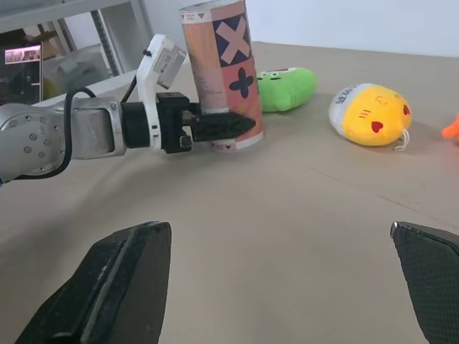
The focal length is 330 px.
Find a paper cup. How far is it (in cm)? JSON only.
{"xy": [216, 25], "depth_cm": 30.2}
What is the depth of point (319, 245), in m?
0.234
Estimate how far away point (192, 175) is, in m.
0.347
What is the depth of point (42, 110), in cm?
30.2
